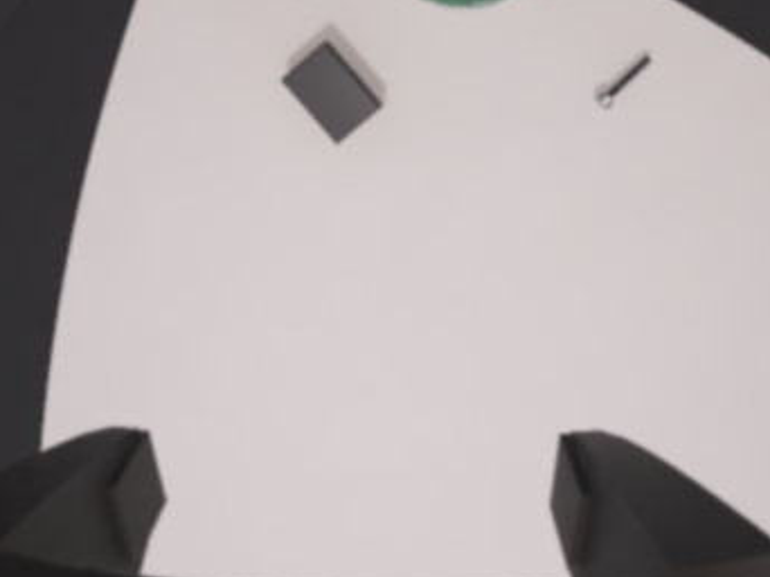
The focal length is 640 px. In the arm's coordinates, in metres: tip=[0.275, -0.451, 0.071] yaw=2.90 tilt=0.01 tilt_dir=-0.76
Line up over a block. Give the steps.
Block: at (332, 91)
Going straight down, the gripper lands at: (387, 221)
Gap right in the image ≈ -0.019 m
Gap up in the image ≈ 0.053 m
Image right, in the arm's axes = (cos(yaw), sin(yaw)) = (cos(2.90), sin(2.90)) = (-0.971, 0.239)
Image up, in the arm's axes = (-sin(yaw), cos(yaw)) = (-0.239, -0.971)
Move = gap right × image right + gap up × image up = -0.019 × (-0.971, 0.239) + 0.053 × (-0.239, -0.971) = (0.006, -0.056) m
Goal = tip + move = (0.275, -0.451) + (0.006, -0.056) = (0.281, -0.507) m
Distance to move = √(0.006² + (-0.056)²) = 0.056 m
Already lined up (within 0.02 m)? 0.056 ≥ 0.02, so no
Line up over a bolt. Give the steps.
Bolt: at (622, 84)
Going straight down, the gripper lands at: (387, 221)
Gap right in the image ≈ 0.092 m
Gap up in the image ≈ 0.057 m
Image right, in the arm's axes = (cos(yaw), sin(yaw)) = (cos(2.90), sin(2.90)) = (-0.971, 0.239)
Image up, in the arm's axes = (-sin(yaw), cos(yaw)) = (-0.239, -0.971)
Move = gap right × image right + gap up × image up = 0.092 × (-0.971, 0.239) + 0.057 × (-0.239, -0.971) = (-0.103, -0.033) m
Goal = tip + move = (0.275, -0.451) + (-0.103, -0.033) = (0.172, -0.484) m
Distance to move = √((-0.103)² + (-0.033)²) = 0.108 m
Already lined up (within 0.02 m)? 0.108 ≥ 0.02, so no
